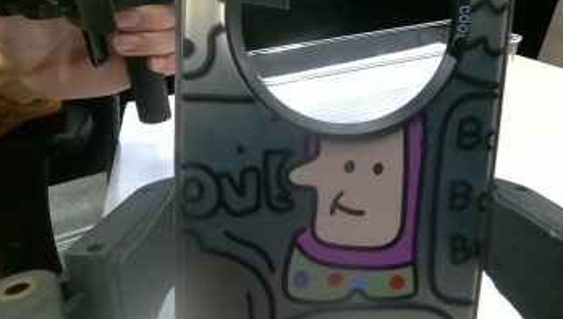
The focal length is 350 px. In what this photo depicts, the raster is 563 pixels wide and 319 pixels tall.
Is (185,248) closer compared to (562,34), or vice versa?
(185,248)

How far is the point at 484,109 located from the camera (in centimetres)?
7.1

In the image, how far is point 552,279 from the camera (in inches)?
2.46

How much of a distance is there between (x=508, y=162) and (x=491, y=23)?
25.8 centimetres

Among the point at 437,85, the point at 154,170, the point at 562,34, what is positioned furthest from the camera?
the point at 562,34

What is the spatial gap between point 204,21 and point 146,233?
44mm

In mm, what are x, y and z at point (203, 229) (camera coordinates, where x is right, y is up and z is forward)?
(-17, -15, 75)

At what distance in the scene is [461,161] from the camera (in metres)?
0.071

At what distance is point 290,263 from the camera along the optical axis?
7.5 cm

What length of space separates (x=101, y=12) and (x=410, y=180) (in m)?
0.127

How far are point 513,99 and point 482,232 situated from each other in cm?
37.5

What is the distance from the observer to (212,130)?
74mm

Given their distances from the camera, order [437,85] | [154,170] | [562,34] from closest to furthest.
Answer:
[437,85]
[154,170]
[562,34]

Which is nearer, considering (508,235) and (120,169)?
(508,235)

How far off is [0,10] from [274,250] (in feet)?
0.565

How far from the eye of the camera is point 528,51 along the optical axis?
124.2 centimetres

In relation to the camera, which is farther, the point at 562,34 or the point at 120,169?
the point at 562,34

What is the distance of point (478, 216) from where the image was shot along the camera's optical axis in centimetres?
7.3

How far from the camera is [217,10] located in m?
0.072

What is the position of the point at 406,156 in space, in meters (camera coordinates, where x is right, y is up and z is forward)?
(0.026, 0.001, 0.071)

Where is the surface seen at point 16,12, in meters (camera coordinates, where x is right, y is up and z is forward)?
(-0.118, 0.066, 0.164)

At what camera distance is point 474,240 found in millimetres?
74

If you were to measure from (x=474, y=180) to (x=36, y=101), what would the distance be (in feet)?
1.069
